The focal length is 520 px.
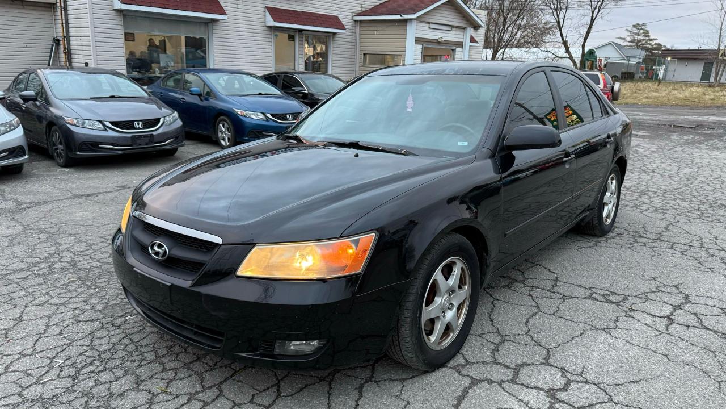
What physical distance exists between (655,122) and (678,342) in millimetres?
15251

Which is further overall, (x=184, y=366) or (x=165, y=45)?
(x=165, y=45)

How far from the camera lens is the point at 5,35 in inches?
521

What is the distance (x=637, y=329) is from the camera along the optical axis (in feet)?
10.5

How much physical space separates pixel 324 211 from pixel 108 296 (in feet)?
6.75

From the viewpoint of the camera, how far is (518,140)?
296 centimetres

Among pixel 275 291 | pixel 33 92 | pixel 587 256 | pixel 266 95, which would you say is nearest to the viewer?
pixel 275 291

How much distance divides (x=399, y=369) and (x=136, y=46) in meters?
14.2

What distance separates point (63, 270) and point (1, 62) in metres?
12.5

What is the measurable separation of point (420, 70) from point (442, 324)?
1.94 m

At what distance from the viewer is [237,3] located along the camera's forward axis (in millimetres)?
16172

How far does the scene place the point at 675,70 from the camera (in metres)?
68.3

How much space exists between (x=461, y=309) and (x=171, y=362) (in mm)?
1587

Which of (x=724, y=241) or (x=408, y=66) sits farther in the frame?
(x=724, y=241)

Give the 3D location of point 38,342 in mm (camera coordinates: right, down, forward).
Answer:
(-1849, 783, 2938)

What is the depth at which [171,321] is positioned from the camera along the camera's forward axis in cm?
243

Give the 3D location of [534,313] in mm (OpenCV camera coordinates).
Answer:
(1123, 713, 3387)

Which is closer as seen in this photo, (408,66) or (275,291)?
(275,291)

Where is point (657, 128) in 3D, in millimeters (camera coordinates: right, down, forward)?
(8176, -2101, 14312)

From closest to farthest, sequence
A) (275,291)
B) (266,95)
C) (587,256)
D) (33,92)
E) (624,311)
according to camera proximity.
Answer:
(275,291) < (624,311) < (587,256) < (33,92) < (266,95)

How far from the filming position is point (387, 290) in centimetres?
227

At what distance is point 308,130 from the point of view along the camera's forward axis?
12.5 ft

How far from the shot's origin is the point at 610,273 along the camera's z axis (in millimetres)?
4078
